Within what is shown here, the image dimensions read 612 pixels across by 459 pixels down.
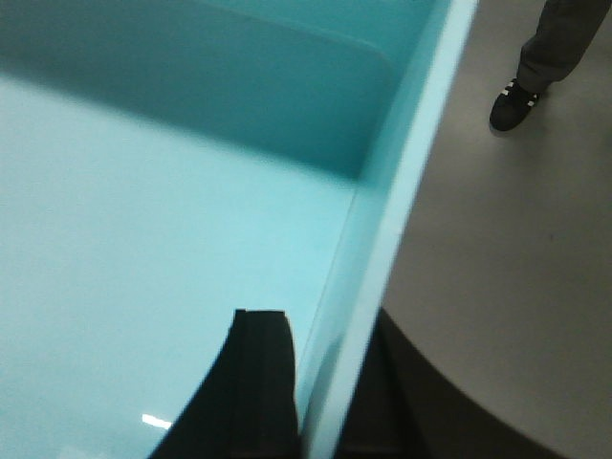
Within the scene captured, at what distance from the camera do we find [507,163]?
126.8 centimetres

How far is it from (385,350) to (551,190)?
1319 millimetres

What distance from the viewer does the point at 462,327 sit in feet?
3.854

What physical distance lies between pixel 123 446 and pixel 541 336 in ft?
3.927

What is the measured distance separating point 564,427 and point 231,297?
1229 mm

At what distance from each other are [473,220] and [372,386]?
1219mm

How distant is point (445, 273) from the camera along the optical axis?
1.197 metres

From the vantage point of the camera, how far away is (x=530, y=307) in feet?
3.860

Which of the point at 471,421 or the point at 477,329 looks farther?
the point at 477,329

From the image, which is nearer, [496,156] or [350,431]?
[350,431]

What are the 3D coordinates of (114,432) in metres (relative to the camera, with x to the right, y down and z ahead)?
(-0.077, 0.089, 0.193)

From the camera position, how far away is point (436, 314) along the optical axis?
3.875 feet

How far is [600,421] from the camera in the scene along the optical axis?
3.700ft

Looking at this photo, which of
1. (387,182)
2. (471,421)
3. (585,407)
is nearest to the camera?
(471,421)

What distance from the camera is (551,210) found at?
1.229m

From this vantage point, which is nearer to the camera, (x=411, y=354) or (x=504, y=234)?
(x=411, y=354)

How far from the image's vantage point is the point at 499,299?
3.876 ft

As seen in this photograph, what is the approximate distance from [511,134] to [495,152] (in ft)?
0.227

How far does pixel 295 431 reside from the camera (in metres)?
0.078

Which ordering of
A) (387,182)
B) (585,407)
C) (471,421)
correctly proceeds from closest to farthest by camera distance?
(471,421) < (387,182) < (585,407)

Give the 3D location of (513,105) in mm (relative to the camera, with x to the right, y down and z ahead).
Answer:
(557, -290, 1268)

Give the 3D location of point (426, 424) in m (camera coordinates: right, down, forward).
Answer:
(0.017, 0.030, 0.069)

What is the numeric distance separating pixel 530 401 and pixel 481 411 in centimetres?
125.5
